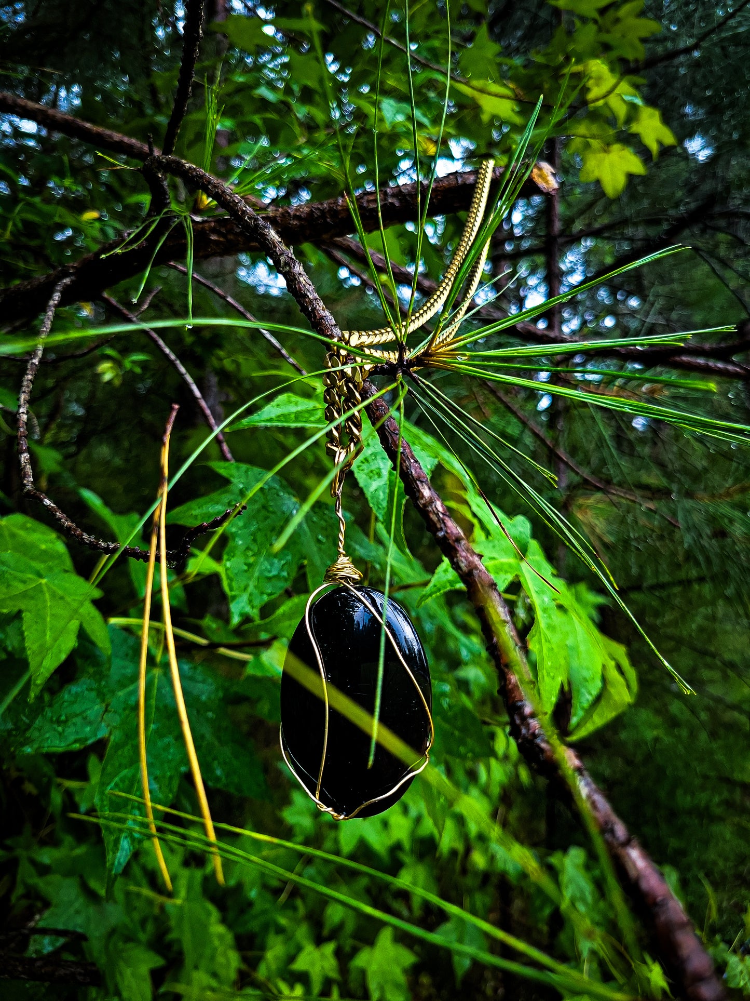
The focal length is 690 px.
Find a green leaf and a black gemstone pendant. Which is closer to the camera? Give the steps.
Green leaf: at (166, 741), depth ~ 20.5 cm
Black gemstone pendant: at (357, 682), depth ~ 13.7 cm
Compare the depths: 13.7 < 20.5
Answer: black gemstone pendant
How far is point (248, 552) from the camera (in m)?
0.19
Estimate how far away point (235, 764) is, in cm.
21.3
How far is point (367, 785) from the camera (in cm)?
13.4
